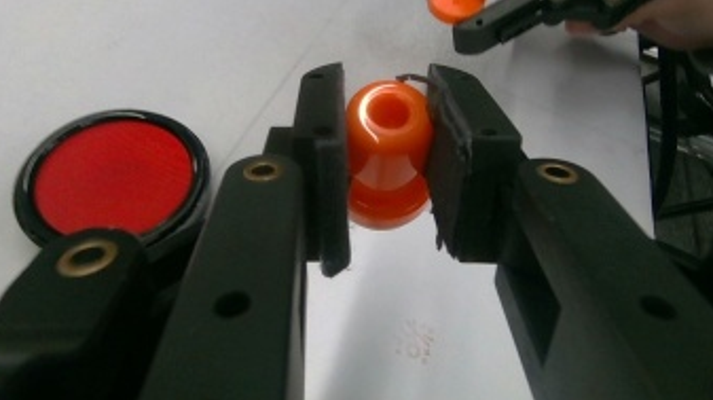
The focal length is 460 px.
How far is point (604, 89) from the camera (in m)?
0.288
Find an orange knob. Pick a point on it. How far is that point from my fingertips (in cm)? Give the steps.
Where the fingertips would meet: pixel (373, 128), depth: about 10.8 cm
Orange knob: pixel (388, 121), depth: about 9.9 cm
Ahead = object depth - fingertip depth = 9.9 - 10.8 = -0.9 cm
Right of the fingertips: about 0.3 cm
Down from the fingertips: about -0.1 cm
Distance = sqrt(ahead^2 + right^2 + down^2) = sqrt((-0.9)^2 + 0.3^2 + (-0.1)^2) = 1.0 cm
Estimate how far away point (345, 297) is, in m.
0.175
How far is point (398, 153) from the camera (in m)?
0.094
